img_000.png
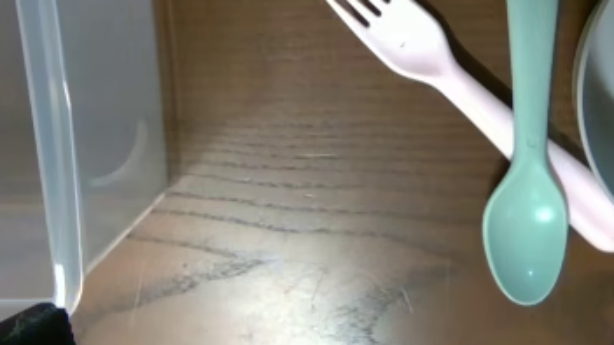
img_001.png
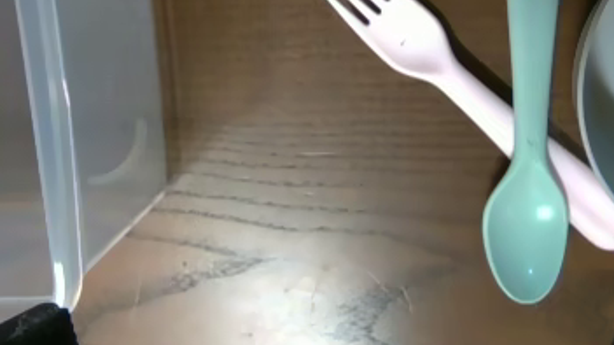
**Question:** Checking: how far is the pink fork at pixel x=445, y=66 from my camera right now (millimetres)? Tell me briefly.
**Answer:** That's 219 mm.

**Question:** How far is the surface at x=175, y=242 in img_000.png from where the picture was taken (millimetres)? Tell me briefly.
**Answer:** That's 262 mm.

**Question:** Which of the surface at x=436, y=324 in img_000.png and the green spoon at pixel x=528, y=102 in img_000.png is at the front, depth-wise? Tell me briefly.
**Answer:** The green spoon at pixel x=528, y=102 in img_000.png is closest.

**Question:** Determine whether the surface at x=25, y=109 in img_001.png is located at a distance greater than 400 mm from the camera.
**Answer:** No.

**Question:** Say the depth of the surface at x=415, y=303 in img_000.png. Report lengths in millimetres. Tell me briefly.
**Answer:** Estimated at 251 mm.

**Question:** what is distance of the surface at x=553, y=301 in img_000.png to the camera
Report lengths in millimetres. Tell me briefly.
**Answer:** Its depth is about 241 mm.

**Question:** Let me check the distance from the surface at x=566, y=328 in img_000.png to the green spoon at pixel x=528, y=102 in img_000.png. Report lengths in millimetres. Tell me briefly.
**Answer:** Around 102 mm, point to point.

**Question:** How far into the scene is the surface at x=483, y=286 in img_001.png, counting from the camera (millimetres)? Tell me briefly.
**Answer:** Depth: 244 mm.

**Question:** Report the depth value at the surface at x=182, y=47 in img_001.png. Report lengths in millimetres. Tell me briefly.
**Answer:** That's 238 mm.

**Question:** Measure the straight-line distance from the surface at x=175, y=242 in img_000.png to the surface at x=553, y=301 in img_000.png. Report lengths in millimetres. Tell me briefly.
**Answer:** Roughly 169 mm.

